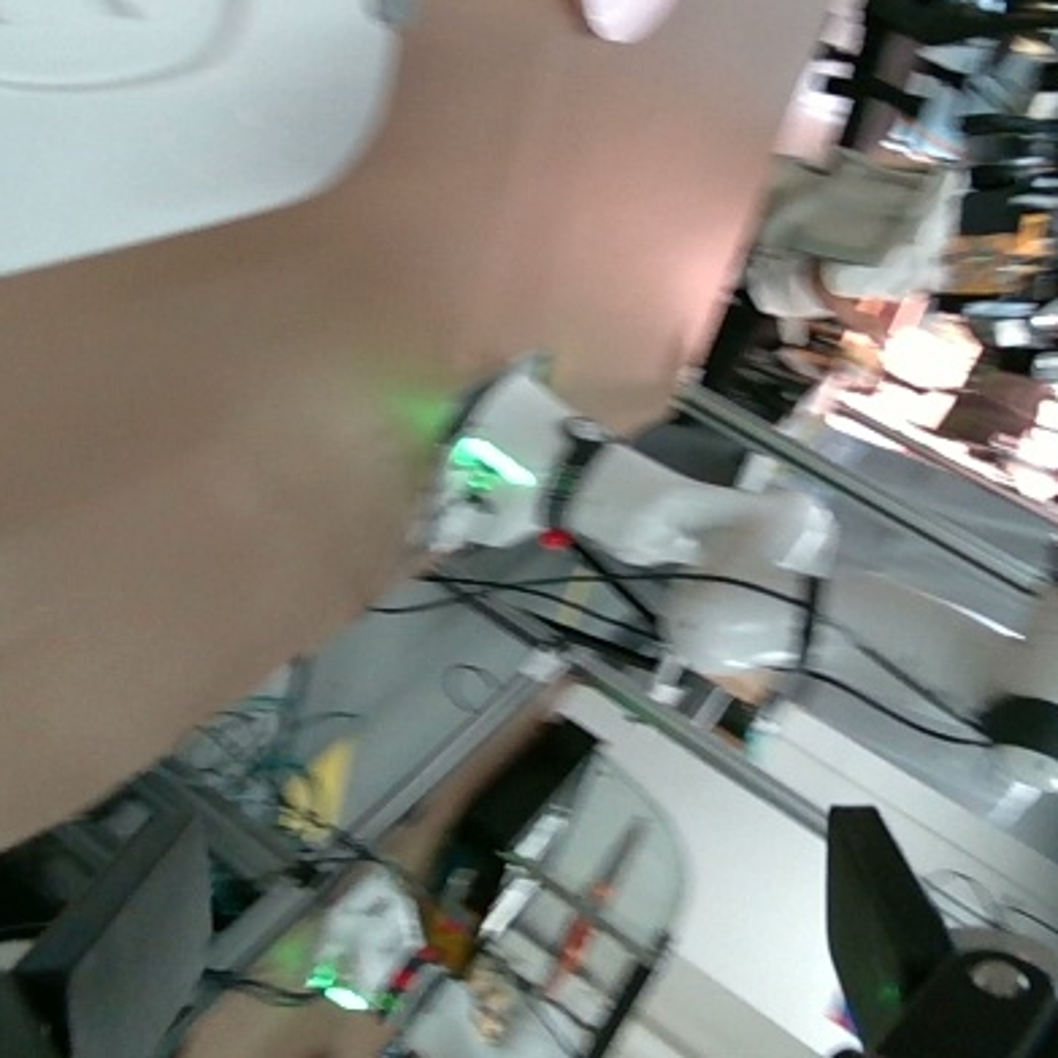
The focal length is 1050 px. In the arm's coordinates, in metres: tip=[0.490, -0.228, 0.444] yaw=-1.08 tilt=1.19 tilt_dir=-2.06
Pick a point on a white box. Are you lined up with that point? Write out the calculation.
White box: at (14, 41)
Spot straight below the gripper: left of the image
Error right in the image ≈ 0.111 m
Error up in the image ≈ -0.042 m
Image right, in the arm's axes = (cos(yaw), sin(yaw)) = (cos(-1.08), sin(-1.08)) = (0.471, -0.882)
Image up, in the arm's axes = (-sin(yaw), cos(yaw)) = (0.882, 0.471)
Move = error right * image right + error up * image up = 0.111 * (0.471, -0.882) + (-0.042) * (0.882, 0.471) = (0.015, -0.118) m
Goal = tip + move = (0.490, -0.228) + (0.015, -0.118) = (0.505, -0.346) m
Length of the move = sqrt(0.015^2 + (-0.118)^2) = 0.119 m
Lined up (within 0.02 m)? 0.119 >= 0.02, so no
